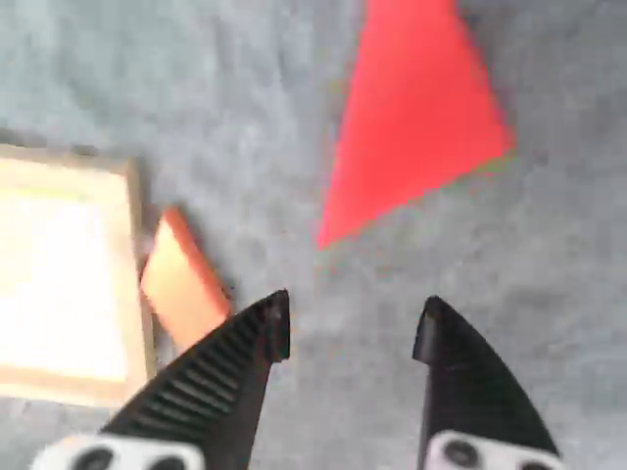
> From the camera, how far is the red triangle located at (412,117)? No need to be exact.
5 inches
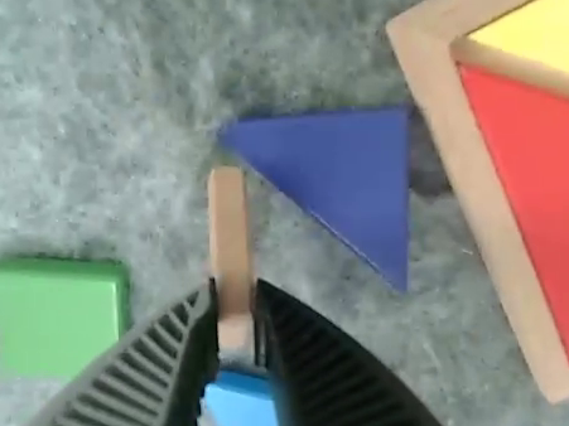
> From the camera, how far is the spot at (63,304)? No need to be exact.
6 inches
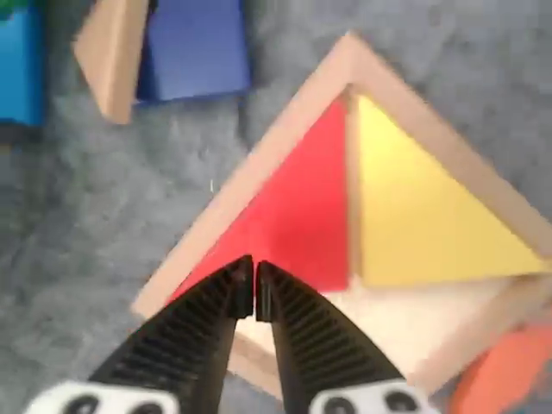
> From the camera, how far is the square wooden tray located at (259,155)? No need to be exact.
5 inches
